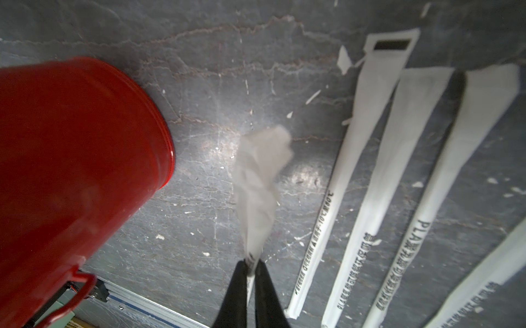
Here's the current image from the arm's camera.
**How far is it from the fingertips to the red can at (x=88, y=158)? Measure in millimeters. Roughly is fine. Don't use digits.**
ninety millimetres

